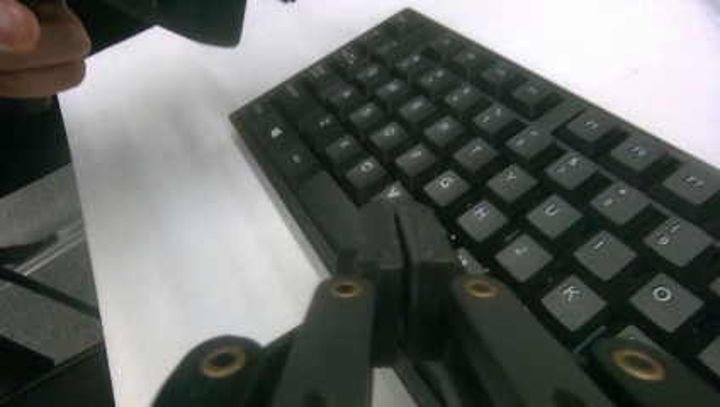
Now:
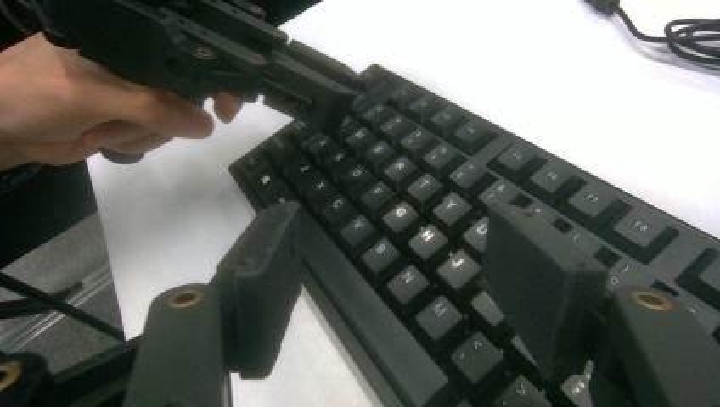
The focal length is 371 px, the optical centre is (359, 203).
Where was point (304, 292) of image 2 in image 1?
[320, 269]
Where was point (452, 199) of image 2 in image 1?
[512, 170]
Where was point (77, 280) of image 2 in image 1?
[52, 232]
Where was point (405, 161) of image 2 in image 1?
[449, 122]
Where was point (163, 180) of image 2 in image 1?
[151, 126]
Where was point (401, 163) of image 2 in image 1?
[445, 124]
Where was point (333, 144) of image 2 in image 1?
[360, 97]
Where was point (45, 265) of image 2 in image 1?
[17, 214]
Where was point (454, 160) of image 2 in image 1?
[511, 124]
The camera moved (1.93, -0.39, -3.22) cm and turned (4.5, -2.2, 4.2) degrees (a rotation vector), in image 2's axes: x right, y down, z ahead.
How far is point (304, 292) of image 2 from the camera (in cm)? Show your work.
Match in image 1: (320, 269)
Lens distortion: small
With the camera's turn undone = (320, 269) rotated by (-4.5, 2.2, -4.2) degrees = (340, 301)
Disparity in x = 340 − 304 = 36 px
Pixels from centre = 340 − 359 = -19 px
Depth = (focal length × move right − pixels from centre × move ahead) / disparity = (371 × 1.93 − (-19) × (-3.22)) / 36 = (716.03 − 61.18) / 36 = 654.85 / 36 = 18.2 cm
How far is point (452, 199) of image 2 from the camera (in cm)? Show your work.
Match in image 1: (512, 170)
Lens distortion: small
With the camera's turn undone = (512, 170) rotated by (-4.5, 2.2, -4.2) degrees = (526, 187)
Disparity in x = 526 − 452 = 74 px
Pixels from centre = 526 − 359 = 167 px
Depth = (focal length × move right − pixels from centre × move ahead) / disparity = (371 × 1.93 − 167 × (-3.22)) / 74 = (716.03 − (-537.74)) / 74 = 1253.77 / 74 = 16.9 cm
